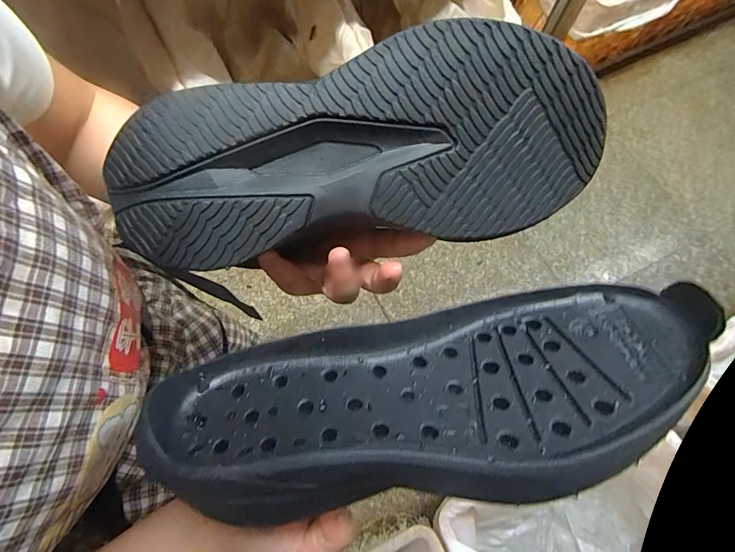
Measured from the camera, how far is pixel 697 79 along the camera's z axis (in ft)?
6.219

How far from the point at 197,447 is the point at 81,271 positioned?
4.17 inches

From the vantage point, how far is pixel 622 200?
1.606m

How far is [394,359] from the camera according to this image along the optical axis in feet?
0.742

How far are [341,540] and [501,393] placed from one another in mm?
123

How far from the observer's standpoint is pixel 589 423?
0.191m

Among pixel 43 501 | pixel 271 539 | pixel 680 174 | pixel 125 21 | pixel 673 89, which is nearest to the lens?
pixel 43 501

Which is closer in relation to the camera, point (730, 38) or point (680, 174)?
point (680, 174)

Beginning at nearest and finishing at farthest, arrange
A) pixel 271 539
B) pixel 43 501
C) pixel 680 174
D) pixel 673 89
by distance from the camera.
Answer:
pixel 43 501 < pixel 271 539 < pixel 680 174 < pixel 673 89

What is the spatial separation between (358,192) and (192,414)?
14.9 cm

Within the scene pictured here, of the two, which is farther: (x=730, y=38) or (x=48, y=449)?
(x=730, y=38)

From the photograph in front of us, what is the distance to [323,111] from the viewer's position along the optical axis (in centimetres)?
20.1

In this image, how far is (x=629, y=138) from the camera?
1.745 metres

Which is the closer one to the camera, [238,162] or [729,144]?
[238,162]

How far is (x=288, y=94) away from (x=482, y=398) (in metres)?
0.182

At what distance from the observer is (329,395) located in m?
0.213

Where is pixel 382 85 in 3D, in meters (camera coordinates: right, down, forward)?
(0.007, -0.094, 0.202)

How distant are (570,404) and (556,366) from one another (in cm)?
2.3

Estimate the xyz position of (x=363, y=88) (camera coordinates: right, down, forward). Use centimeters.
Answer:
(-0.2, -9.3, 20.2)

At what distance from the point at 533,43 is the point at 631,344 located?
164mm

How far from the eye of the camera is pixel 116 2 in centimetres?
106.7

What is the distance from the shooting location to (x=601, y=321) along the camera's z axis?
0.231m

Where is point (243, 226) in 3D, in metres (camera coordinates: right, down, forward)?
(-0.065, -0.025, 0.206)
